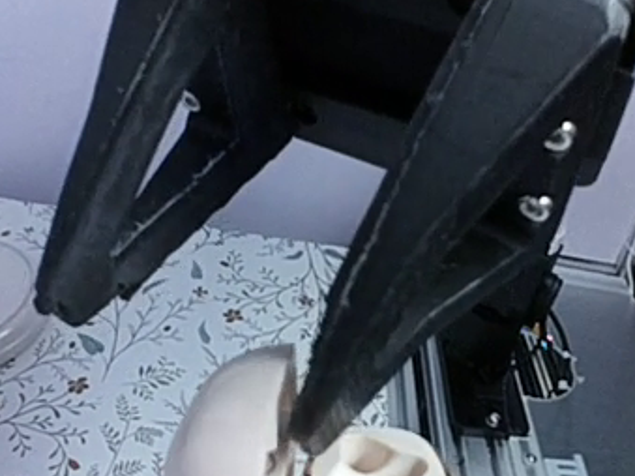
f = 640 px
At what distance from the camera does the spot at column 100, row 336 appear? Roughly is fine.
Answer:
0.54 metres.
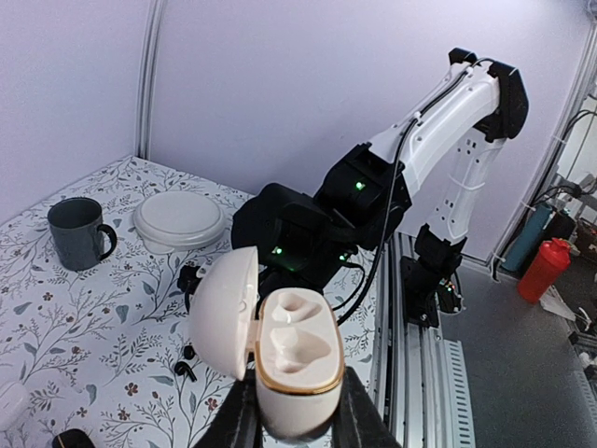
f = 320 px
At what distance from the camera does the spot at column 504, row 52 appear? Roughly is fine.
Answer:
0.52 metres.
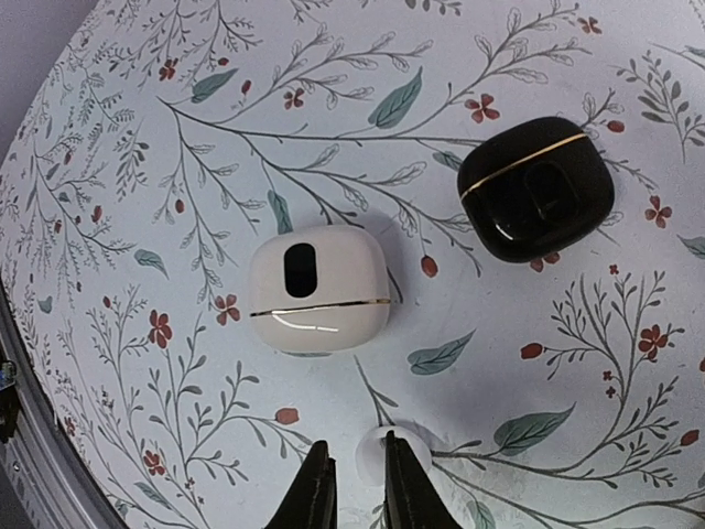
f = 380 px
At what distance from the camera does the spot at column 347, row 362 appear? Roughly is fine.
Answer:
0.14 metres.
